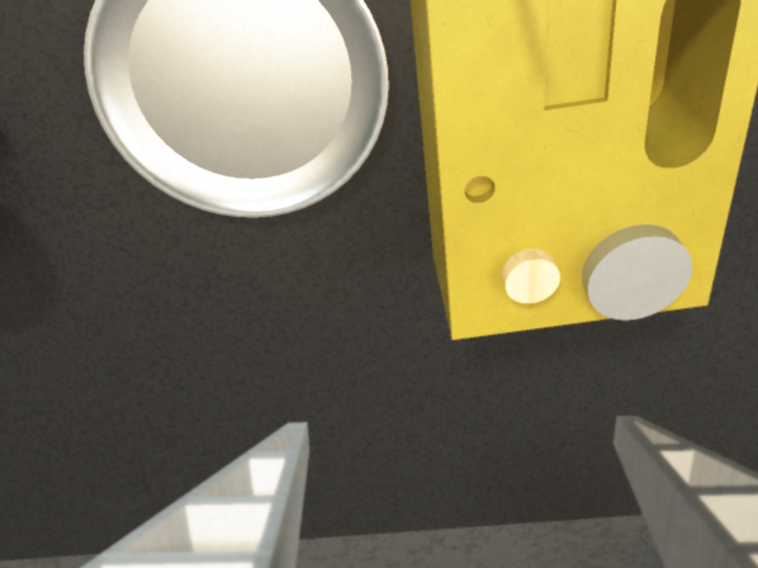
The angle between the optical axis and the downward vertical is 37°.
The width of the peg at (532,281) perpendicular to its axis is 1 in.
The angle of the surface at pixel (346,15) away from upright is 69°.
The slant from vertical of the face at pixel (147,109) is 89°.
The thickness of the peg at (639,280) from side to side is 2 in.
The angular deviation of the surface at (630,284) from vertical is 90°.
